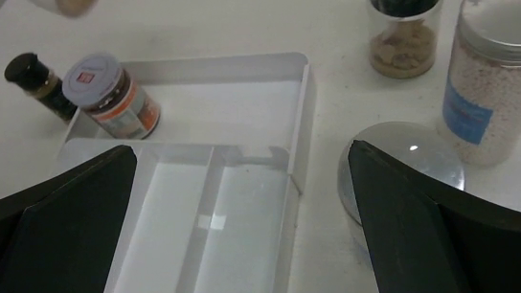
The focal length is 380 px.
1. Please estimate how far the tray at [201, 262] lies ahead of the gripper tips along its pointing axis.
0.024 meters
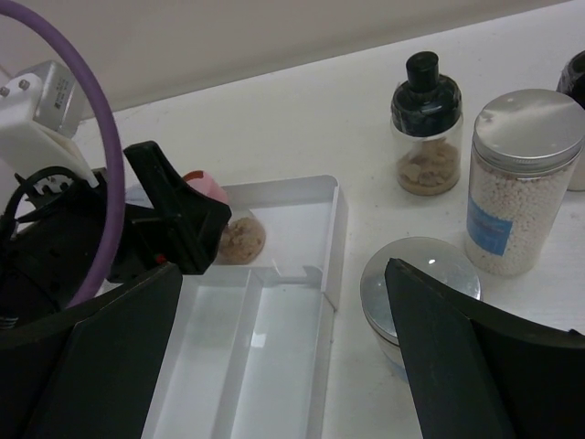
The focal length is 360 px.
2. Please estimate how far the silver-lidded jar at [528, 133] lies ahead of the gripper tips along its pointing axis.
0.088 meters
